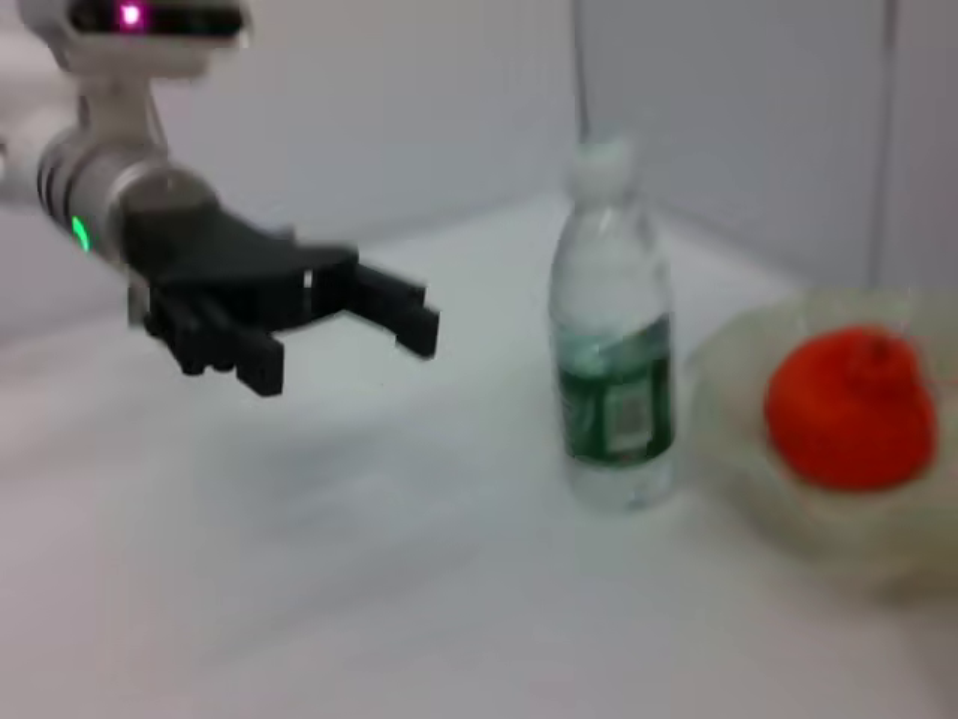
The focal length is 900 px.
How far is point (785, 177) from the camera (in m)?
0.669
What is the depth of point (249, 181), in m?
0.849
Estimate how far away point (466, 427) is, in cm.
57.0
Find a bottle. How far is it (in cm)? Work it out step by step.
Pixel: (611, 354)
Edge pixels: (549, 329), (669, 319)
Apparent span = √((669 - 549)² + (329 - 319)²) = 120 px
Real span ≈ 5.7 cm
Depth = focal length × real span / apparent span = 900 × 5.7 / 120 = 42.8 cm
